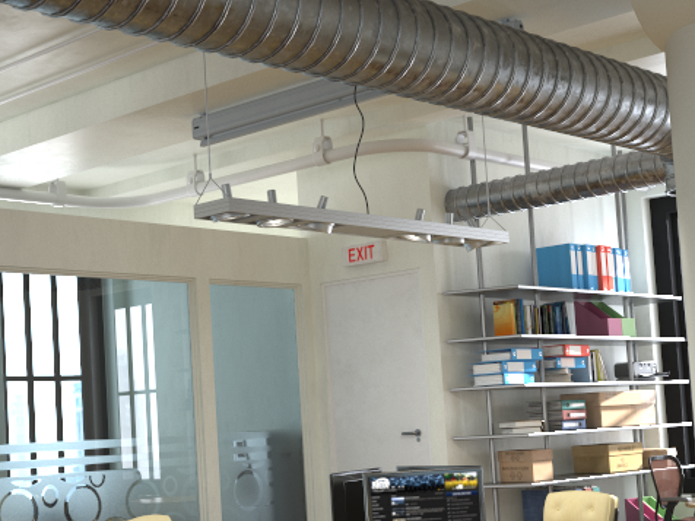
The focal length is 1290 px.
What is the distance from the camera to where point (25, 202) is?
14.1 metres

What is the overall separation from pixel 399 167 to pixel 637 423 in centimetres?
359

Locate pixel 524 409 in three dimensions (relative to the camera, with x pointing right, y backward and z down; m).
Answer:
(1.73, -13.05, 1.48)

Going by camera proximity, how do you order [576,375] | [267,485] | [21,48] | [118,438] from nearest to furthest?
[21,48], [118,438], [267,485], [576,375]

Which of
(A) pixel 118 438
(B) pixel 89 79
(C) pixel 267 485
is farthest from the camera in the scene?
(C) pixel 267 485

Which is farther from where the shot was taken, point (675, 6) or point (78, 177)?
point (78, 177)

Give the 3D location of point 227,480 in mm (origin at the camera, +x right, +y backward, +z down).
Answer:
(-1130, -12005, 2066)

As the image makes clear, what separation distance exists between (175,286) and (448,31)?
5.53 metres

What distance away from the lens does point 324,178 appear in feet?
43.0

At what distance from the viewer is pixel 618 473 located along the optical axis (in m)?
12.9

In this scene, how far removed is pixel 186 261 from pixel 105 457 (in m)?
2.01

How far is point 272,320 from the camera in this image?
12.8 metres

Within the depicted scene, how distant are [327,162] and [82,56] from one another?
313cm

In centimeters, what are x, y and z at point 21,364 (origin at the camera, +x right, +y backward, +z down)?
(-267, -1037, 85)

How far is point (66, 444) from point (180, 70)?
3267mm

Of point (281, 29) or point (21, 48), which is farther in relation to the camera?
point (21, 48)

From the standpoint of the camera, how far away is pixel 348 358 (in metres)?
12.8

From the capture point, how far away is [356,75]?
659cm

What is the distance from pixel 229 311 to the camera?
1233cm

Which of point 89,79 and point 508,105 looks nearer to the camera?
point 508,105

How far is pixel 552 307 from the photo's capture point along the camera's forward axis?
12.8 metres

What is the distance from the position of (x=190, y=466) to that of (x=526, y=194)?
388 cm

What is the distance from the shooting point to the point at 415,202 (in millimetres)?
12387
